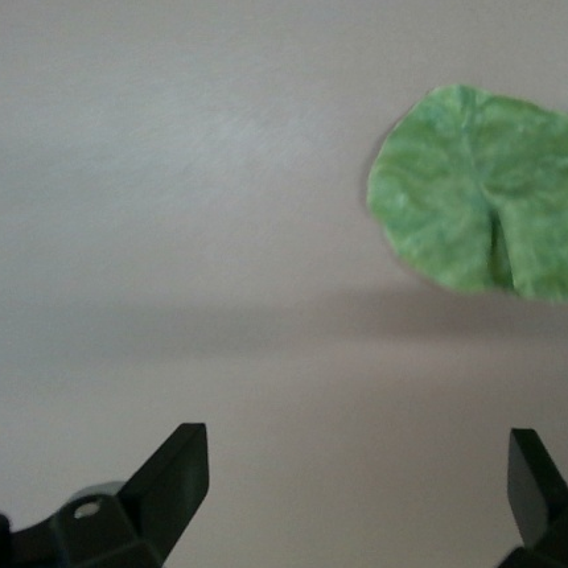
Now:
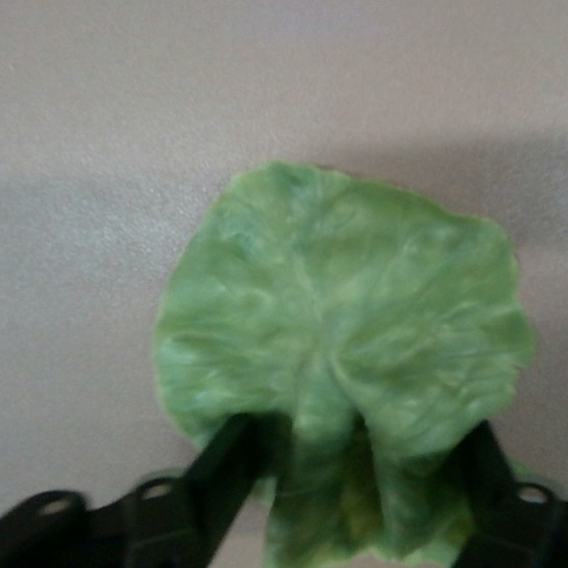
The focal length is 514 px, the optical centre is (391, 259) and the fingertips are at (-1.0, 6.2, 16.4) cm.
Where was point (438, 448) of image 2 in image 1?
[538, 226]
